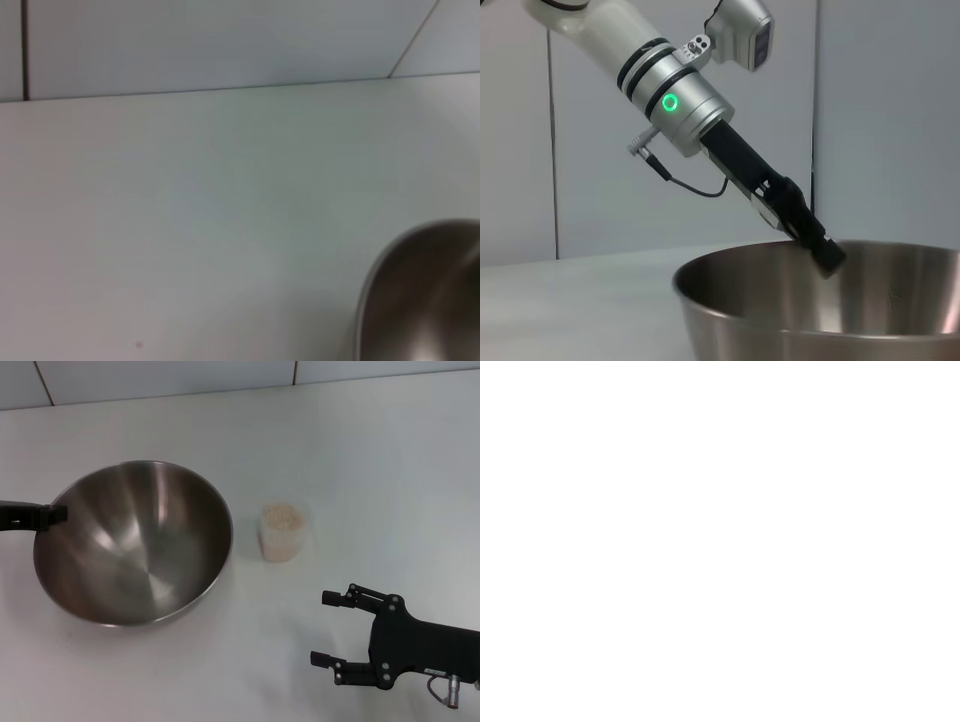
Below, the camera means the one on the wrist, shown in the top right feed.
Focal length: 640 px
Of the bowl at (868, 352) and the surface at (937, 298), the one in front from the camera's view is the bowl at (868, 352).
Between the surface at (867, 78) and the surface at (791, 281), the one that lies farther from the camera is the surface at (867, 78).
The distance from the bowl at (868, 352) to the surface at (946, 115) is 53.2 centimeters.
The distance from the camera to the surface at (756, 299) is 49.2 centimeters.
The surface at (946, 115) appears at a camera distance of 77.6 centimeters.
